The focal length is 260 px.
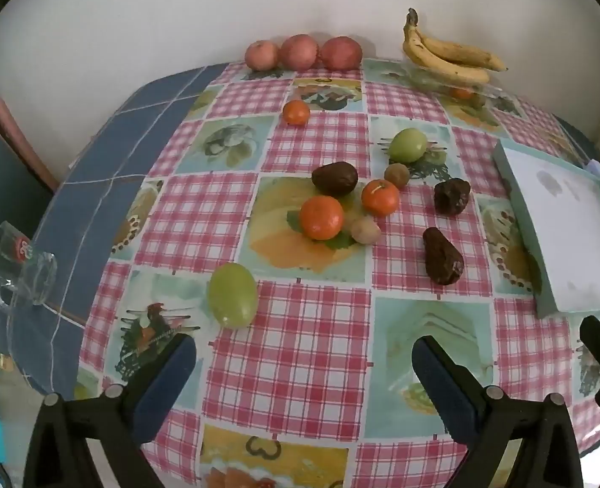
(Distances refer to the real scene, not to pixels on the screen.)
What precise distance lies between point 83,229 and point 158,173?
0.143 metres

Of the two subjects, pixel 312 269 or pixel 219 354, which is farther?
pixel 312 269

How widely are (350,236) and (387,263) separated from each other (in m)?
0.042

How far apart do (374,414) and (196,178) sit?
0.306 m

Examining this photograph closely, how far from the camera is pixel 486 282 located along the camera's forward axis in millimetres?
199

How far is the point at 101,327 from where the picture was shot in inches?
8.21

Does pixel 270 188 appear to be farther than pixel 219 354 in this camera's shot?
Yes

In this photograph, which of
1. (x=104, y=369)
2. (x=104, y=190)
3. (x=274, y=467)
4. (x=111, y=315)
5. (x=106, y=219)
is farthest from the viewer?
(x=104, y=190)

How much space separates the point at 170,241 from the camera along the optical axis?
25.2 cm

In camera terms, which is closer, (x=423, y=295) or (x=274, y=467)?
(x=274, y=467)

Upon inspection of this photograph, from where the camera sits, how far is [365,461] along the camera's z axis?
13.9 centimetres

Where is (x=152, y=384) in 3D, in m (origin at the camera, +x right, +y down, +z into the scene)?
(-0.047, 0.044, 0.064)

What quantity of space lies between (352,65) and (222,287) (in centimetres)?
45.3

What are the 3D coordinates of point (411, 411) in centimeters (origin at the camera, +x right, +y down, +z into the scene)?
(8.6, 12.6, 15.5)

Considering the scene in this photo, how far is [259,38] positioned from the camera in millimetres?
444

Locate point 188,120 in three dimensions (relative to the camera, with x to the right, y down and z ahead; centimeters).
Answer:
(-18.3, -20.7, 36.9)

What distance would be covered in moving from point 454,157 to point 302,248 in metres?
0.233

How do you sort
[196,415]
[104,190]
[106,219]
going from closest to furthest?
[196,415] < [106,219] < [104,190]

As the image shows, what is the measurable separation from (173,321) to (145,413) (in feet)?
0.551

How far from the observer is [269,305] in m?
0.211

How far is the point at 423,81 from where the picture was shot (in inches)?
13.14

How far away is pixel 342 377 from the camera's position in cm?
17.5

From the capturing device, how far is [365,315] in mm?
198
